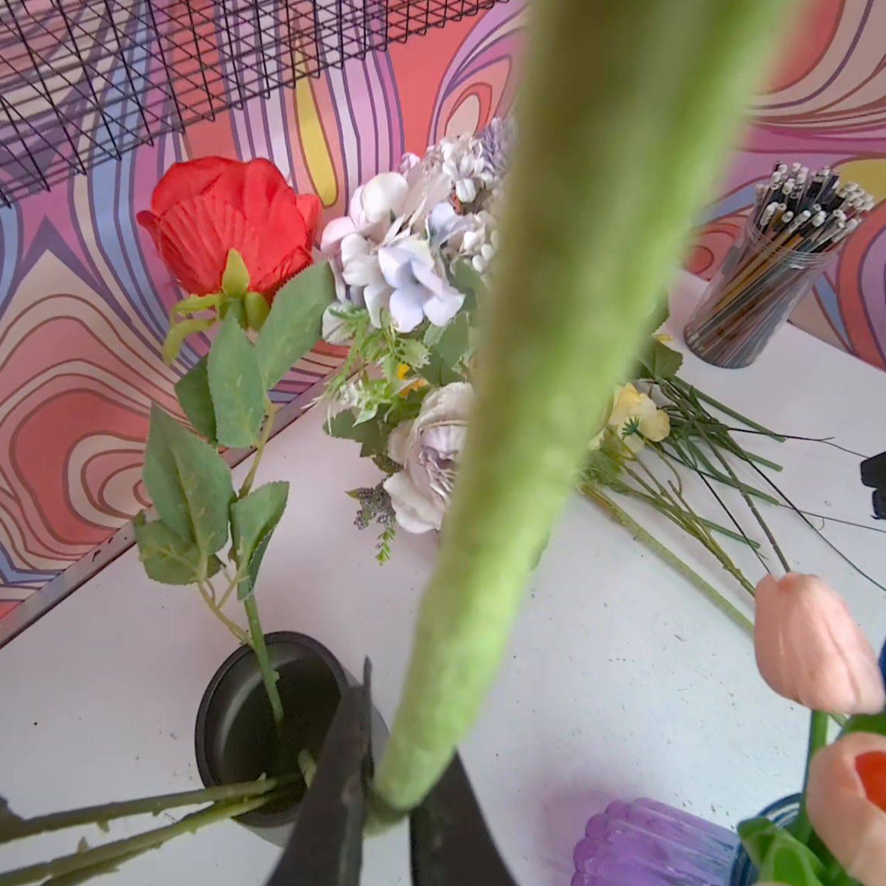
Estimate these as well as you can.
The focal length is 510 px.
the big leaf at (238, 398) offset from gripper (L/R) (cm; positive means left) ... 5.8
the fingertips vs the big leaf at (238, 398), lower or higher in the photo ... lower
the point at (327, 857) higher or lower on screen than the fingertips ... lower
